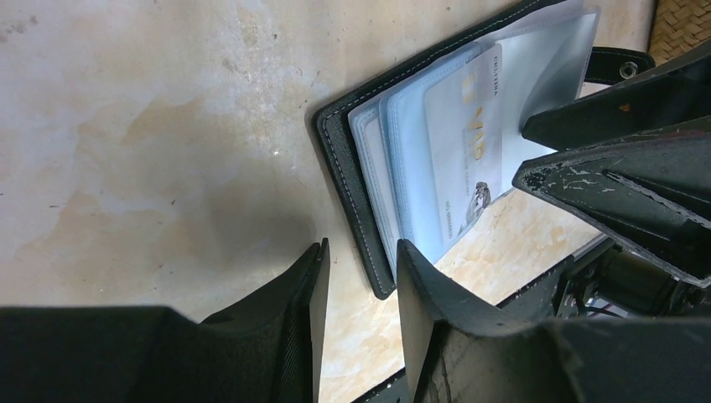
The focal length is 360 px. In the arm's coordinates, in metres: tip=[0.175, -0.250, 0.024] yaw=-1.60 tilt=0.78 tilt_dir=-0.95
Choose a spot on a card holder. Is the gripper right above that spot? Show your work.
Card holder: pixel (329, 121)
Going straight down, the gripper lands at: (350, 241)
Offset right in the image ≈ -0.011 m
Offset up in the image ≈ 0.053 m
Image right, in the arm's axes = (cos(yaw), sin(yaw)) = (cos(-1.60), sin(-1.60)) = (-0.029, -1.000)
Image up, in the arm's axes = (-sin(yaw), cos(yaw)) = (1.000, -0.029)
Move = offset right × image right + offset up × image up = -0.011 × (-0.029, -1.000) + 0.053 × (1.000, -0.029) = (0.053, 0.009) m
Target = tip + move = (0.175, -0.250) + (0.053, 0.009) = (0.228, -0.241) m
Length of the move = √(0.053² + 0.009²) = 0.054 m
Lined up (within 0.02 m)? 0.054 ≥ 0.02, so no
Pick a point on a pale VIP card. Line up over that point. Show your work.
Pale VIP card: pixel (463, 101)
Going straight down, the gripper lands at: (350, 241)
Offset right in the image ≈ 0.053 m
Offset up in the image ≈ 0.055 m
Image right, in the arm's axes = (cos(yaw), sin(yaw)) = (cos(-1.60), sin(-1.60)) = (-0.029, -1.000)
Image up, in the arm's axes = (-sin(yaw), cos(yaw)) = (1.000, -0.029)
Move = offset right × image right + offset up × image up = 0.053 × (-0.029, -1.000) + 0.055 × (1.000, -0.029) = (0.053, -0.055) m
Target = tip + move = (0.175, -0.250) + (0.053, -0.055) = (0.228, -0.305) m
Length of the move = √(0.053² + (-0.055)²) = 0.076 m
Already lined up (within 0.02 m)? 0.076 ≥ 0.02, so no
